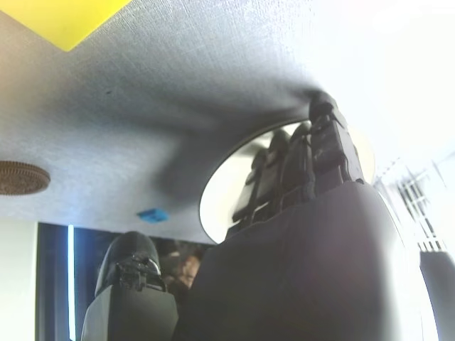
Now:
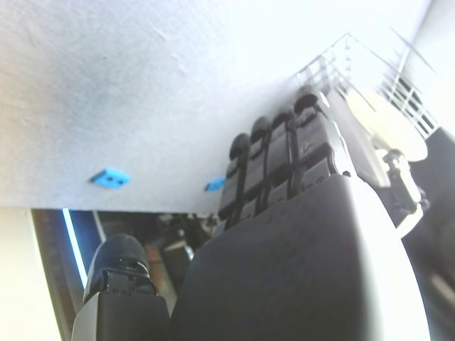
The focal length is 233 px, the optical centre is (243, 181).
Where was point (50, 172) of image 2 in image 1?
[109, 206]
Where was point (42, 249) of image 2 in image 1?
[41, 240]
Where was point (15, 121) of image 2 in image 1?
[116, 174]
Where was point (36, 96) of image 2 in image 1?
[147, 164]
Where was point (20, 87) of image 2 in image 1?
[141, 157]
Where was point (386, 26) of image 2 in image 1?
[435, 162]
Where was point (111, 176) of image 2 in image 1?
[155, 215]
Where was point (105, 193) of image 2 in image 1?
[139, 223]
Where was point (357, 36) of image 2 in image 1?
[411, 165]
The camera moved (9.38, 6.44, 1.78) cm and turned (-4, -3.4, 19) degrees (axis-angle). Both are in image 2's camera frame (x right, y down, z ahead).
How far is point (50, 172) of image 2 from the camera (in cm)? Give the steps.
Same point in image 1: (109, 206)
Lens distortion: small
With the camera's turn undone = (109, 206) rotated by (4, 3.4, -19) degrees = (140, 228)
Disparity in x = 140 - 50 = 90 px
Pixels from centre = 140 - 243 = -103 px
Depth = (focal length * move right - pixels from centre * move ahead) / disparity = (233 * 9.38 - (-103) * 1.78) / 90 = (2185.54 - (-183.34)) / 90 = 2368.88 / 90 = 26.3 cm
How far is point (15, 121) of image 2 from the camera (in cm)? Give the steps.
Same point in image 1: (116, 174)
Lens distortion: small
With the camera's turn undone = (116, 174) rotated by (4, 3.4, -19) degrees = (135, 197)
Disparity in x = 135 - 15 = 120 px
Pixels from centre = 135 - 243 = -108 px
Depth = (focal length * move right - pixels from centre * move ahead) / disparity = (233 * 9.38 - (-108) * 1.78) / 120 = (2185.54 - (-192.24)) / 120 = 2377.78 / 120 = 19.8 cm
